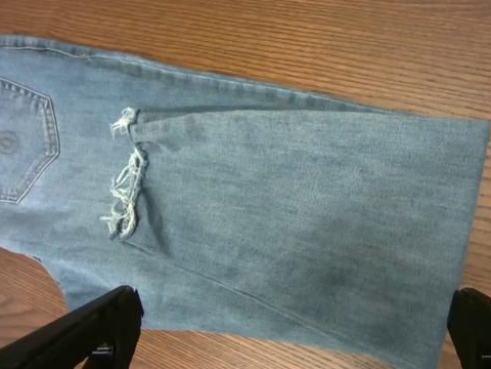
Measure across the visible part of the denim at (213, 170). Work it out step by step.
True span ≈ 23.1 cm
Endpoints: (185, 328), (231, 78)
Span in pixels = √((231 − 185)² + (328 − 78)²) = 254 px
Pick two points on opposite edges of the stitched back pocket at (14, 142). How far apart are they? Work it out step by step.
True span ≈ 12.8 cm
Endpoints: (14, 83), (14, 202)
Span in pixels = 202 − 83 = 119 px
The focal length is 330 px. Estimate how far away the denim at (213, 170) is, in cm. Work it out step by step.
Depth = focal length × true span ÷ span in pixels = 330 × 23.1 ÷ 254 = 30.0 cm
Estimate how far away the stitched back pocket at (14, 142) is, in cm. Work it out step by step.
Depth = focal length × true span ÷ span in pixels = 330 × 12.8 ÷ 119 = 35.5 cm
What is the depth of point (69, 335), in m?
0.066
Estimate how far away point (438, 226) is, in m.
0.252
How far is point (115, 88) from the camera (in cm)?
33.4
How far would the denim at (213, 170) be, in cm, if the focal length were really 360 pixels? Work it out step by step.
Depth = focal length × true span ÷ span in pixels = 360 × 23.1 ÷ 254 = 32.7 cm
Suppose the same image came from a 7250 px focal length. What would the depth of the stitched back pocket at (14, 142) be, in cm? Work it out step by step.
Depth = focal length × true span ÷ span in pixels = 7250 × 12.8 ÷ 119 = 779.8 cm
